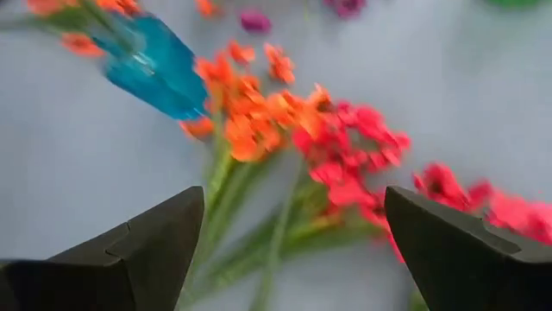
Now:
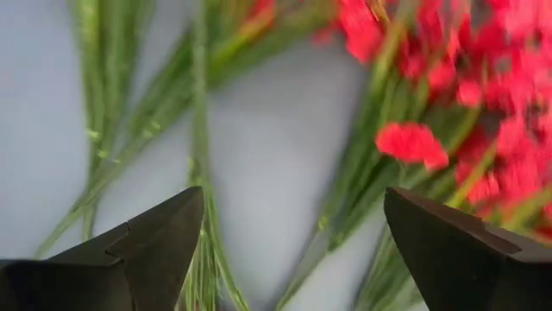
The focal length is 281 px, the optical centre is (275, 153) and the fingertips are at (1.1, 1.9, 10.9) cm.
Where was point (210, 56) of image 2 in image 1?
[286, 235]
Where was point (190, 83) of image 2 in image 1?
[267, 251]
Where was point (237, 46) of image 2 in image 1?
[308, 232]
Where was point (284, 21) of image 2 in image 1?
[347, 224]
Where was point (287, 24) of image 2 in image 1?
[349, 226]
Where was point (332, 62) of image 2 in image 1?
[384, 265]
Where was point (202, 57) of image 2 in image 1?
[281, 235]
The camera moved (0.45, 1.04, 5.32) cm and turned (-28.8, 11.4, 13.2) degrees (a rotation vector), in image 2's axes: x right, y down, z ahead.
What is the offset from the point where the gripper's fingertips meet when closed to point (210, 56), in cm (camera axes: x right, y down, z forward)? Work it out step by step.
In image 1: (286, 235)
Lens distortion: small
Corrected for the turn = (286, 235) rotated by (28.8, -11.4, -13.2) degrees = (231, 93)
Disparity in y = 93 - 56 = 37 px
Pixels from centre = 93 - 153 = -60 px
Depth = (focal length * move down - pixels from centre * move ahead) / disparity = (281 * 1.04 - (-60) * 5.32) / 37 = (292.24 - (-319.2)) / 37 = 611.44 / 37 = 16.5 cm
Right of the camera = (x - centre x) * depth / focal length = (210 - 275) * 16.5 / 281 = -3.8 cm
Down from the camera = (y - centre y) * depth / focal length = (56 - 153) * 16.5 / 281 = -5.7 cm
From the fingertips = (right, down, depth) - fingertips = (-3.8, -5.7, 16.5) - (1.1, 1.9, 10.9) = (-4.9, -7.6, 5.6) cm
Between the fingers? no
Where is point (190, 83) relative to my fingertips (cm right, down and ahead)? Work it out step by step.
In image 1: (267, 251)
Lens distortion: small
Corrected for the turn = (267, 251) rotated by (28.8, -11.4, -13.2) degrees = (217, 113)
Disparity in y = 113 - 83 = 30 px
Pixels from centre = 113 - 153 = -40 px
Depth = (focal length * move down - pixels from centre * move ahead) / disparity = (281 * 1.04 - (-40) * 5.32) / 30 = (292.24 - (-212.8)) / 30 = 505.04 / 30 = 16.8 cm
Right of the camera = (x - centre x) * depth / focal length = (190 - 275) * 16.8 / 281 = -5.1 cm
Down from the camera = (y - centre y) * depth / focal length = (83 - 153) * 16.8 / 281 = -4.2 cm
From the fingertips = (right, down, depth) - fingertips = (-5.1, -4.2, 16.8) - (1.1, 1.9, 10.9) = (-6.2, -6.1, 5.9) cm
Between the fingers? no
